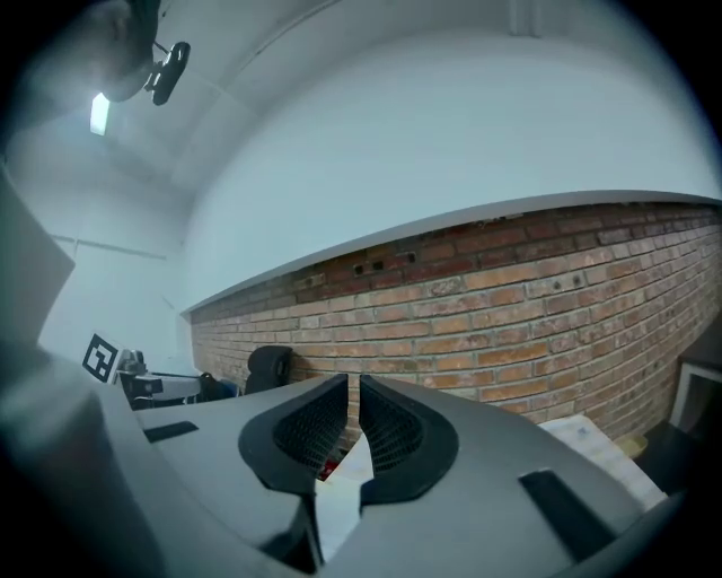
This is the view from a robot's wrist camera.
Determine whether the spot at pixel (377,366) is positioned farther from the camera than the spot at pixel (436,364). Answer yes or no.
yes
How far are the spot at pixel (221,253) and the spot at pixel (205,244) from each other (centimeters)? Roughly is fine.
42
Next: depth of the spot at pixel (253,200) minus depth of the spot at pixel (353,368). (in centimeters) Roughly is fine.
17
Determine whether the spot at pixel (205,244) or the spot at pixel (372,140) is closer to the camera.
spot at pixel (372,140)
